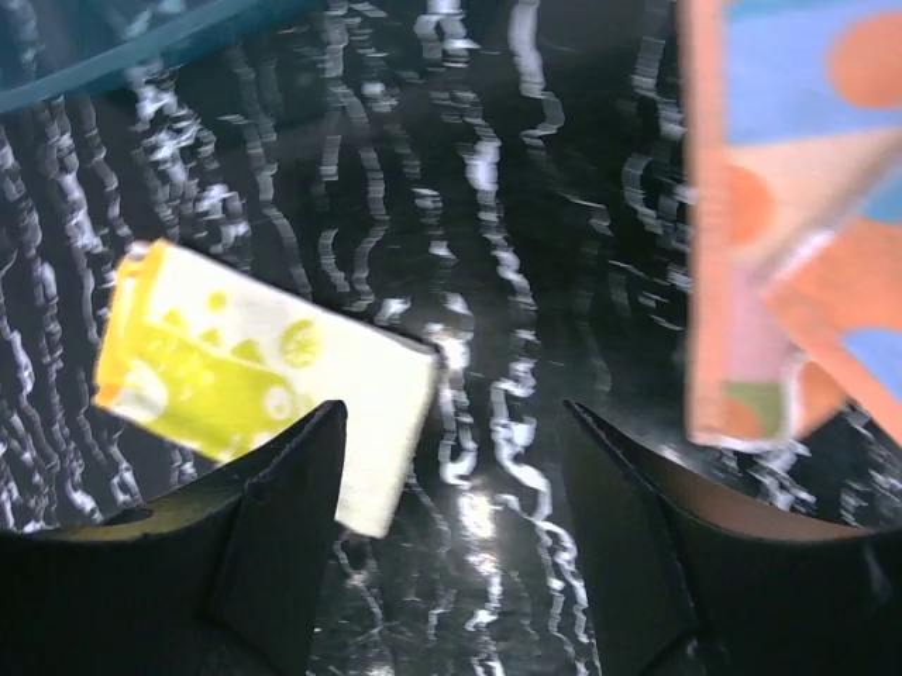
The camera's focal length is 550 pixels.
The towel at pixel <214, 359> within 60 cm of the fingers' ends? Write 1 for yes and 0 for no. 1
